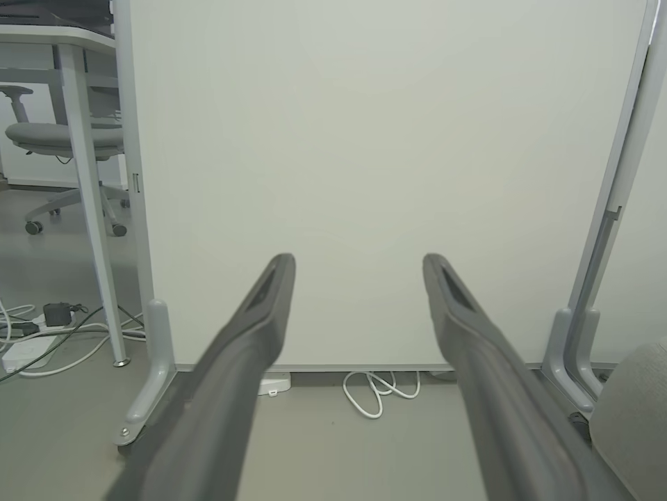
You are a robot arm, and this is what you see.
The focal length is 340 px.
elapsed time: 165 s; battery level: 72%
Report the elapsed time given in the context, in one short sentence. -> The elapsed time is 165 s.
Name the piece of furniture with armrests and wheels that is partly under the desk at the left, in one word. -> Chair
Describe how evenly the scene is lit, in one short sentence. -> The scene is lit fairly evenly, with soft indoor light and no harsh shadows.
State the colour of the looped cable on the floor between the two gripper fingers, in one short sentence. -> The looped cable is white.
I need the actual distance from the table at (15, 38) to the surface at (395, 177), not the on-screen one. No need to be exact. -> 83 centimeters.
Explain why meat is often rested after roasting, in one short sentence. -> Resting helps the meat hold on to its juices when it is sliced.
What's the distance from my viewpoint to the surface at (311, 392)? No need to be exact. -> 85 centimeters.
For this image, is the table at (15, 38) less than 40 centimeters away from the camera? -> No.
